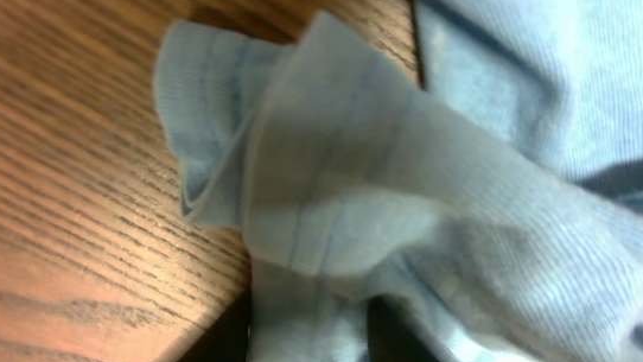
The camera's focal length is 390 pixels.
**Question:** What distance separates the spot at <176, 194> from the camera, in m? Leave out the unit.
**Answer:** 0.086

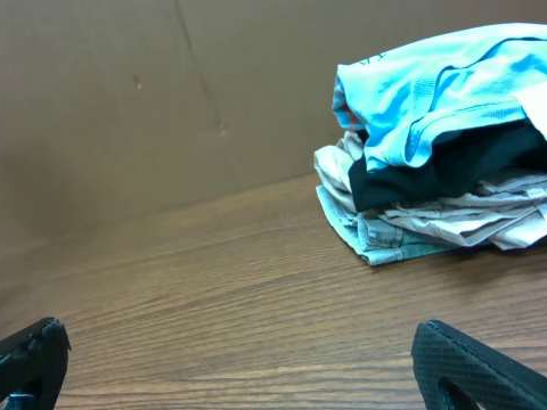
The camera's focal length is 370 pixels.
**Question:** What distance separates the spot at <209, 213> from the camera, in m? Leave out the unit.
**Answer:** 0.605

